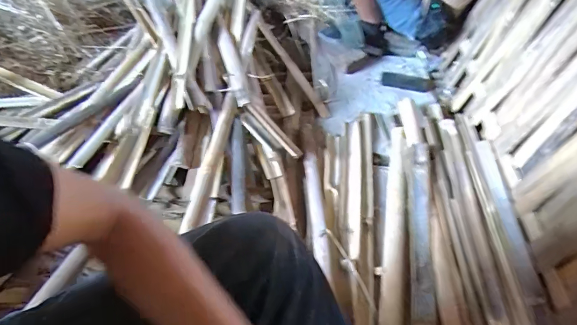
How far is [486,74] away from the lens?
116.2 cm

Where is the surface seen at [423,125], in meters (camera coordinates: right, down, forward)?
(0.418, -0.114, 1.138)

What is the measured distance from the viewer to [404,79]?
1.406 meters

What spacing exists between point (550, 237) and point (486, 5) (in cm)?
89.8

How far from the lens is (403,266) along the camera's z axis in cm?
87.4

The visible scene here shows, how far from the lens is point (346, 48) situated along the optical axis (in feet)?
4.649

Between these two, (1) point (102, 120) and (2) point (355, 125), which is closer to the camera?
(1) point (102, 120)

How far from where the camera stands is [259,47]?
137.5cm

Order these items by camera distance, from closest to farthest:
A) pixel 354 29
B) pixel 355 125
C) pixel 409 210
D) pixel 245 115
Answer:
pixel 409 210, pixel 245 115, pixel 355 125, pixel 354 29

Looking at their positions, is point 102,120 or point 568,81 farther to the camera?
point 102,120

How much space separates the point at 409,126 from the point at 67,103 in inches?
41.39

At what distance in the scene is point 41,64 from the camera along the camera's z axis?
1340 mm

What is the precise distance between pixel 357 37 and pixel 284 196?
2.481 ft

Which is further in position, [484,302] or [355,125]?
[355,125]

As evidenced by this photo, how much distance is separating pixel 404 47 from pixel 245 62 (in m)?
0.658

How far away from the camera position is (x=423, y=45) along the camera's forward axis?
147.6 centimetres

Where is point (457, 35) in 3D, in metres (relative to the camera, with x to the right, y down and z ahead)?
(0.660, -0.495, 1.433)

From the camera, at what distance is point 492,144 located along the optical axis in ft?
3.381

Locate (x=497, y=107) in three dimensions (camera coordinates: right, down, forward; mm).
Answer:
(603, -157, 1058)

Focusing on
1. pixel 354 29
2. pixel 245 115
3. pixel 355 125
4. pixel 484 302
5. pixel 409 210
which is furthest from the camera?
pixel 354 29

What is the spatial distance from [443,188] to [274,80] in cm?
65.5

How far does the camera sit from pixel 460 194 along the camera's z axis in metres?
0.938

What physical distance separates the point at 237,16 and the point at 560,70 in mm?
921
